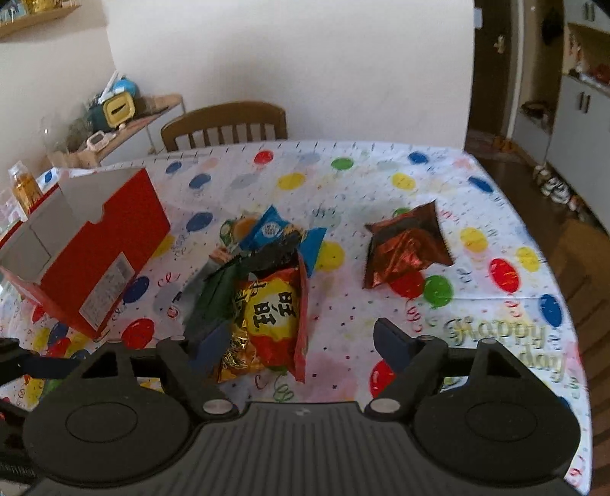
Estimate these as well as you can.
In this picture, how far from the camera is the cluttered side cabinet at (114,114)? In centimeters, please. The cluttered side cabinet at (114,114) has a depth from the camera of 85.9 cm.
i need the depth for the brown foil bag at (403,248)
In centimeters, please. The camera is separated from the brown foil bag at (403,248) by 26.0 cm.
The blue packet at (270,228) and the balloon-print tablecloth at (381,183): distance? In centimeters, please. The Euclidean distance from the blue packet at (270,228) to the balloon-print tablecloth at (381,183) measures 20.6 cm.
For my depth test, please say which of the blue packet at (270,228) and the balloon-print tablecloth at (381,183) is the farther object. As for the blue packet at (270,228) and the balloon-print tablecloth at (381,183), the farther away is the balloon-print tablecloth.
